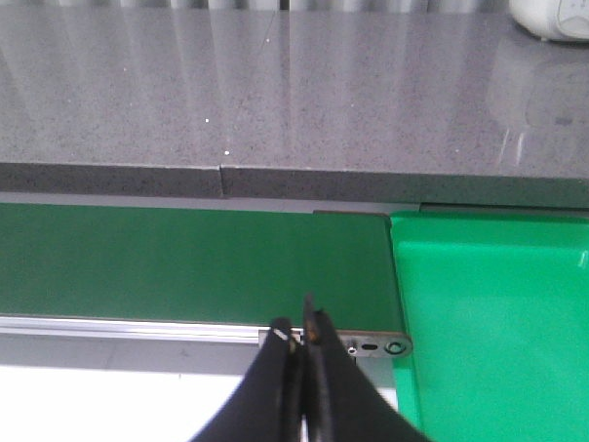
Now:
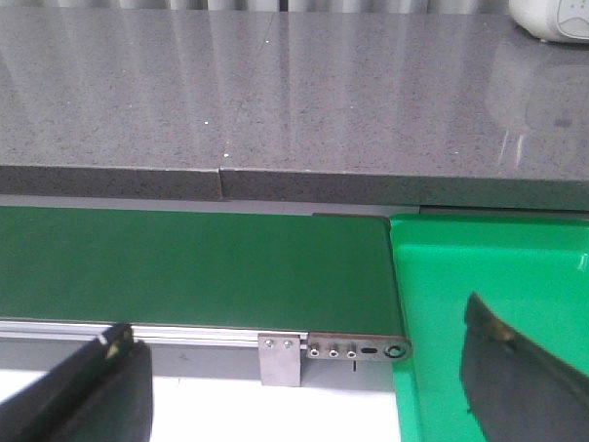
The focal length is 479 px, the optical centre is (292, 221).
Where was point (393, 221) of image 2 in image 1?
[394, 219]
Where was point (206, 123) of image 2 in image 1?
[207, 121]
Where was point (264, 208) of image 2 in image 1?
[265, 205]
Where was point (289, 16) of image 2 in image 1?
[289, 15]
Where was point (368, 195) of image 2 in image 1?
[368, 193]
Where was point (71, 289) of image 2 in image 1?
[72, 285]
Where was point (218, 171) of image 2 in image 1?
[219, 168]
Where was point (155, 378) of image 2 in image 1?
[156, 374]
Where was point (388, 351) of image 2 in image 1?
[389, 348]
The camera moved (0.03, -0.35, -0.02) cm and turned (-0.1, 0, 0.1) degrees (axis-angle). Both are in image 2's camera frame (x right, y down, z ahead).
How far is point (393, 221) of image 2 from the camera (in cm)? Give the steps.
Match in image 1: (394, 219)
Lens distortion: small
Without the rotation = (394, 219) rotated by (0.1, 0, -0.1) degrees = (394, 218)
Disparity in y = 218 - 221 = -3 px, too small to triangulate
Estimated depth ≈ 55.3 cm
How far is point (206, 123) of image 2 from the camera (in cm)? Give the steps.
Match in image 1: (207, 121)
Lens distortion: small
Without the rotation = (207, 121) rotated by (0.1, 0, -0.1) degrees = (207, 120)
Disparity in y = 120 - 123 = -3 px, too small to triangulate
Estimated depth ≈ 61.0 cm
